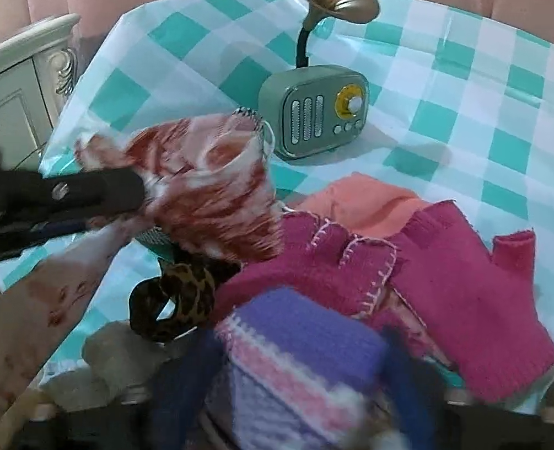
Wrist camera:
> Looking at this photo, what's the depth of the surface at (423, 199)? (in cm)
Seen from the camera, the surface at (423, 199) lies at a depth of 27.0 cm.
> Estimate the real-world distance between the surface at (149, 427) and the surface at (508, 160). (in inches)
Straight-line distance, the surface at (149, 427) to the surface at (508, 160): 18.0 in.
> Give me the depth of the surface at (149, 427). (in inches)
Relative to the camera, the surface at (149, 427) sits at a depth of 2.6 in.
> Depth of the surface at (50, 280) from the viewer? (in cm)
Along the camera's viewing axis, the surface at (50, 280) is 10.4 cm out.
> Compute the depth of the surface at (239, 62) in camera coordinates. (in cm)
Measured from the camera, the surface at (239, 62) is 37.0 cm away.
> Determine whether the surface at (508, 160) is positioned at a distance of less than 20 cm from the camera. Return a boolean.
False
